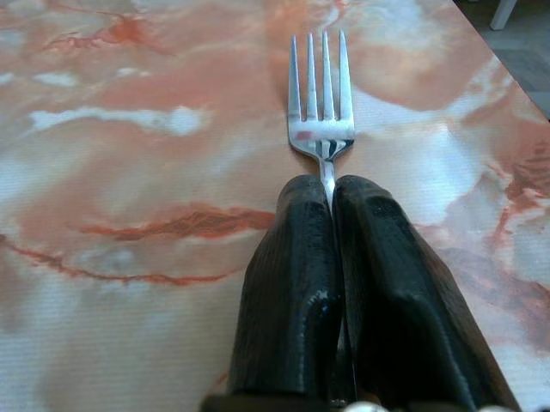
depth from camera for the spot at pixel (114, 352)
(in inches)
Answer: 3.4 in.
Estimate the true distance between the spot at pixel (305, 152) and the spot at pixel (114, 352). (in inches)
Answer: 3.0 in.
Is the spot at pixel (377, 202) further back in the scene than the spot at pixel (305, 152)?
Answer: No.
Which one is more in the foreground, the spot at pixel (400, 93) or the spot at pixel (251, 191)?
Answer: The spot at pixel (251, 191).
Compute the depth of the spot at pixel (497, 126) in camera coordinates. (in inches)
Answer: 4.9 in.
Determine whether the spot at pixel (77, 154) is positioned at a distance of less than 3 in from the camera.
Answer: No.
If I drew a straight line from the spot at pixel (77, 154) to the spot at pixel (400, 93), how long would it be, in inches?
Answer: 5.1 in.
